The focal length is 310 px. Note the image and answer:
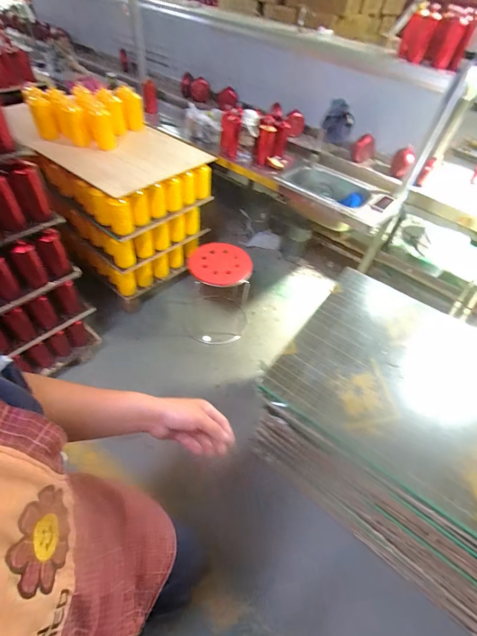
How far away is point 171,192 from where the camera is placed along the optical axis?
1.462 meters

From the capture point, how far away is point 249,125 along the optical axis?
155.6 cm

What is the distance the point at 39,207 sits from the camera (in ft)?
3.307

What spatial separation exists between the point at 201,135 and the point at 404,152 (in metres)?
1.140

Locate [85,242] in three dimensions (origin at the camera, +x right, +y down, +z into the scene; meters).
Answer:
(-0.807, -0.397, 1.646)

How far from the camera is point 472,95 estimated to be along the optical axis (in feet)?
4.910

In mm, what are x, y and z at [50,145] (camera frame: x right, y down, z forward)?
(-867, -798, 1442)

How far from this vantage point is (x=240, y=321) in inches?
72.75

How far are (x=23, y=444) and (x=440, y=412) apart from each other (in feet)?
3.182

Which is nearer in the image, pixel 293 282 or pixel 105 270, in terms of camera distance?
pixel 105 270

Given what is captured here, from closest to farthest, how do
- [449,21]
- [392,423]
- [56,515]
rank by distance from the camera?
[56,515] < [392,423] < [449,21]

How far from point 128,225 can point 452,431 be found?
1370mm

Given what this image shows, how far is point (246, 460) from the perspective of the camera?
1.351 metres

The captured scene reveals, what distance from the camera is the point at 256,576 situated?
110.2cm

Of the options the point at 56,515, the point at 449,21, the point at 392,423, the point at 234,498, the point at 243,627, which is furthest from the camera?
the point at 449,21

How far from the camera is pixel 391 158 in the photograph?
181.6 centimetres

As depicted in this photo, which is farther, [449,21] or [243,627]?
[449,21]

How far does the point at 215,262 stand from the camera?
152.4 centimetres

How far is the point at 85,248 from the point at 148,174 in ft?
1.857

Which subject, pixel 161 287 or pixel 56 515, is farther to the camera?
pixel 161 287

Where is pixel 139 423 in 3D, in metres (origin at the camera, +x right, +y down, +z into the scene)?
(-0.141, 0.151, 0.446)

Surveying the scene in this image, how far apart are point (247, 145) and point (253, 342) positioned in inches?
41.60

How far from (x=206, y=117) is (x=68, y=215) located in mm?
902
